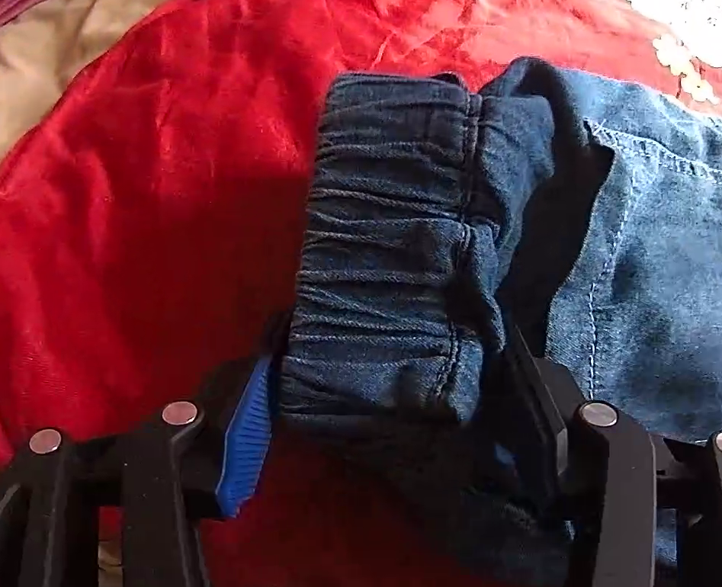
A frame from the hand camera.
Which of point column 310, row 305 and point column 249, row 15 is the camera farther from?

point column 249, row 15

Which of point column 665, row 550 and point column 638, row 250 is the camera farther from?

point column 638, row 250

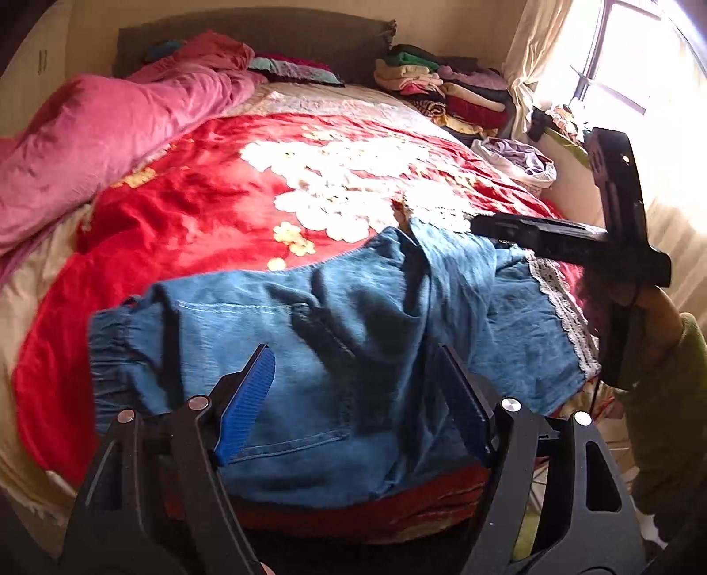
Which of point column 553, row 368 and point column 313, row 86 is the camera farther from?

point column 313, row 86

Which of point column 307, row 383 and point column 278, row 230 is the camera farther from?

point column 278, row 230

